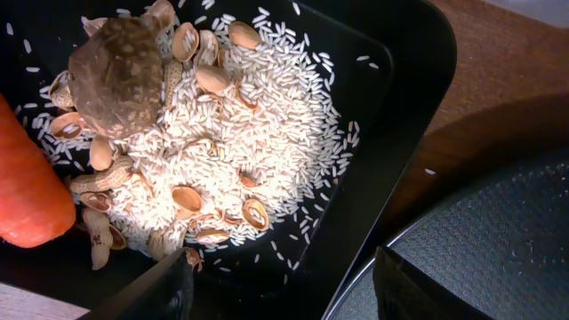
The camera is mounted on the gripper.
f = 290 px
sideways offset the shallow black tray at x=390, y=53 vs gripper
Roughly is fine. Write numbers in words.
Right by six centimetres

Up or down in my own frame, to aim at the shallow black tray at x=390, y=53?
Up

